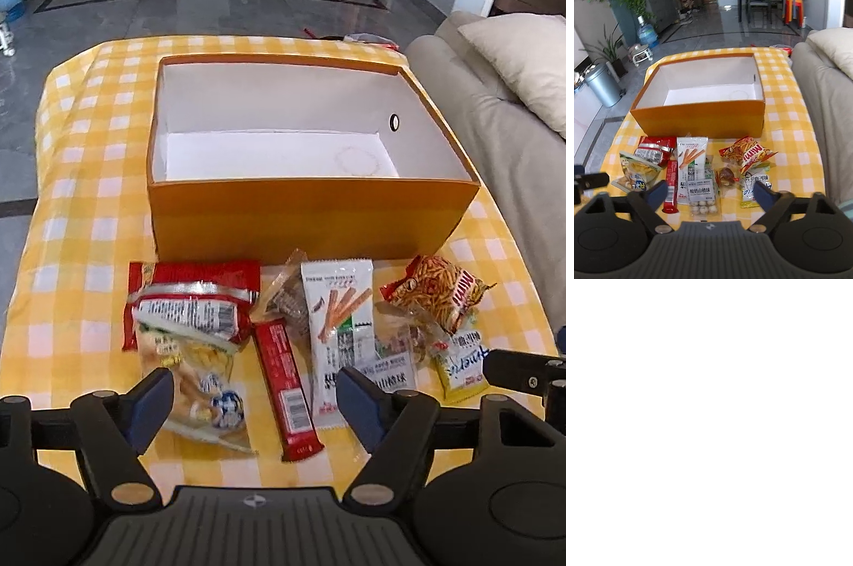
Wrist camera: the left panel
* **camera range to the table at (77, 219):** 40.8 cm.
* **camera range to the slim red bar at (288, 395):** 31.6 cm.
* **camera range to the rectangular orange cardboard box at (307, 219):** 34.4 cm.
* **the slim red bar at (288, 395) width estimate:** 2.7 cm.
